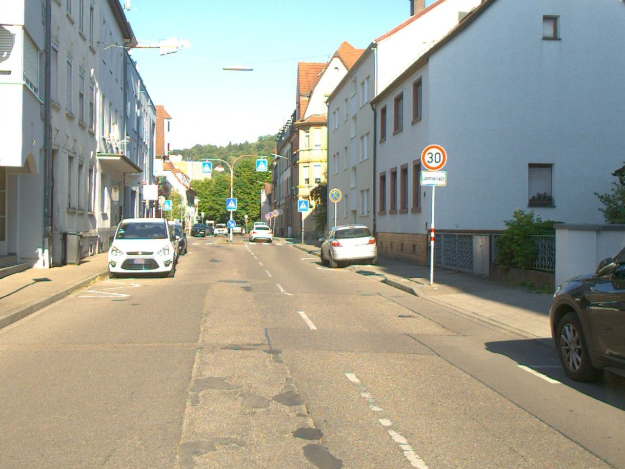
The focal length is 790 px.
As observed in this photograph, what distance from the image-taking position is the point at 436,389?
7.40 m

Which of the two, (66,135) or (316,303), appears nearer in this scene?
(316,303)

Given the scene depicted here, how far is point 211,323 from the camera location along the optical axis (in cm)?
1153

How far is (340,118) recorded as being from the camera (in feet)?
163

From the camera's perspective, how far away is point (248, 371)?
7751 millimetres

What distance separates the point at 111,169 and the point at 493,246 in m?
22.1

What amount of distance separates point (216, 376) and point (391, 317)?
20.1 feet

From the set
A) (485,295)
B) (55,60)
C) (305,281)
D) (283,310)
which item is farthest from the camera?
(55,60)

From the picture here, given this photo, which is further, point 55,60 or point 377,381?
point 55,60

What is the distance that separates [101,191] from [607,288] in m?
31.0

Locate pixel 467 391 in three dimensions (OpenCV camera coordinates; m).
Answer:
(1.39, 1.35, 7.26)

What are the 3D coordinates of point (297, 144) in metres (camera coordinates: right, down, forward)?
(-1.46, -8.46, 77.50)

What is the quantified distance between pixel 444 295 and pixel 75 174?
16.5 m

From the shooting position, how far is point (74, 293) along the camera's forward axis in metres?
17.2

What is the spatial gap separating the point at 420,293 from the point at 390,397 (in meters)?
11.3

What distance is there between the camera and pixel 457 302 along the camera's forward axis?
52.3 feet

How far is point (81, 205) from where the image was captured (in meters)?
30.2

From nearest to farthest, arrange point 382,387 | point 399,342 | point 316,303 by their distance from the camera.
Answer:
1. point 382,387
2. point 399,342
3. point 316,303

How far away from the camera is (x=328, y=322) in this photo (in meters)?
12.2

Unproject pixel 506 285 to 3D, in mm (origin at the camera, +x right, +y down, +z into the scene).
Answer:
(4456, 1115, 18483)

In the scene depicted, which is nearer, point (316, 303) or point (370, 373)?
point (370, 373)

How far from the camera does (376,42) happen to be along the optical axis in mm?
37556

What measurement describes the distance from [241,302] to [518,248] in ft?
24.0
